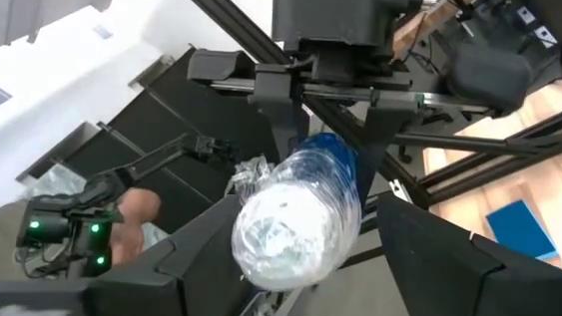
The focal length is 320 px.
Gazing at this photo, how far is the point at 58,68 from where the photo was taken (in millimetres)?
3386

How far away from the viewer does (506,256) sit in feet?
0.21

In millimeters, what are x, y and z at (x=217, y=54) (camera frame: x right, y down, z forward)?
(-38, -62, 194)

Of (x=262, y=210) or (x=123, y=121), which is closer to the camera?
(x=262, y=210)

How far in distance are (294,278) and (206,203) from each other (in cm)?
266.0

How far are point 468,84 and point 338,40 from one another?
69 millimetres

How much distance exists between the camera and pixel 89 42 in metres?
3.70

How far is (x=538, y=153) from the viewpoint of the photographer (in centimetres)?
54.4

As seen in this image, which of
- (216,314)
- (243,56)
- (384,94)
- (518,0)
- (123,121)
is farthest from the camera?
(123,121)

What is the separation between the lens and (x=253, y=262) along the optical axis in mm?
81

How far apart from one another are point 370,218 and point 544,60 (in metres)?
1.30

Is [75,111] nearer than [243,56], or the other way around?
[243,56]

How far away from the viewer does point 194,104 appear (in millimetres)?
3091

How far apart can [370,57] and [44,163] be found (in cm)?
334.1

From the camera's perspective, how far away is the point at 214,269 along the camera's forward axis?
0.08 m

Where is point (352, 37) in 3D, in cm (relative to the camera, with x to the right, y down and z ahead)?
(2.9, -5.0, 13.2)

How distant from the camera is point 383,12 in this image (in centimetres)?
12.8

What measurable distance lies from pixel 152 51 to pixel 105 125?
205.5 cm

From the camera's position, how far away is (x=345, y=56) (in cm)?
17.0

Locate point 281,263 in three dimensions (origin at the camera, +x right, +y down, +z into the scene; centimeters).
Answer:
(0.0, 2.6, 8.0)

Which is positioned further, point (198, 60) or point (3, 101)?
point (3, 101)

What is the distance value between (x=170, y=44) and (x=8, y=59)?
153.2cm

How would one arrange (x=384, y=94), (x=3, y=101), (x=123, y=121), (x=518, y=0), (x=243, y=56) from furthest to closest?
1. (x=3, y=101)
2. (x=123, y=121)
3. (x=518, y=0)
4. (x=243, y=56)
5. (x=384, y=94)
